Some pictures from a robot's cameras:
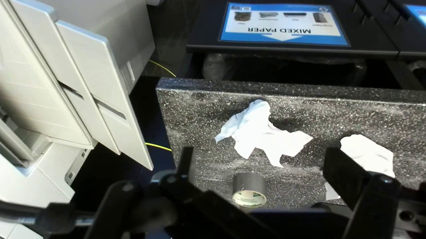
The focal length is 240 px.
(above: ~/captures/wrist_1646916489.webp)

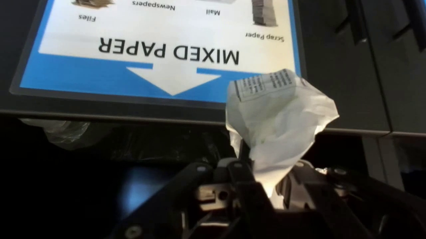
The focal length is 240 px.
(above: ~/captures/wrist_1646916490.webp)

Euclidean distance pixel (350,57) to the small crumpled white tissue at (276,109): 23.2 centimetres
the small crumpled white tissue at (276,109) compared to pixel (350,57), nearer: the small crumpled white tissue at (276,109)
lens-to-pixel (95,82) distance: 24.6 centimetres
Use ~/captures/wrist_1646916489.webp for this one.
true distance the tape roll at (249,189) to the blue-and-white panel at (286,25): 41.6 centimetres
